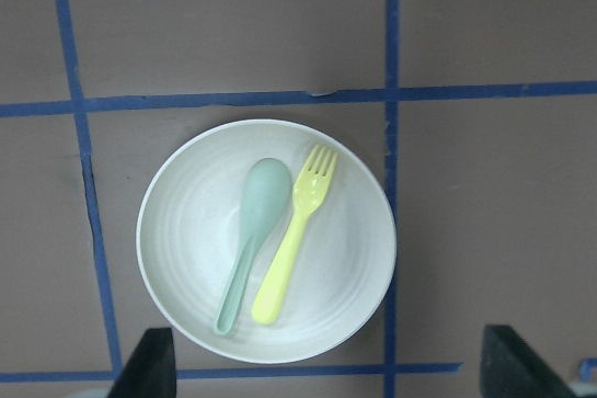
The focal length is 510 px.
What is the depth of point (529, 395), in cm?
11.4
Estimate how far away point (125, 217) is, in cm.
41.9
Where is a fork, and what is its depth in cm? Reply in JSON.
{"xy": [314, 179], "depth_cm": 39.9}
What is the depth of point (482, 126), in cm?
39.4
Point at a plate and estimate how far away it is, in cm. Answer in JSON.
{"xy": [187, 230], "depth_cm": 42.3}
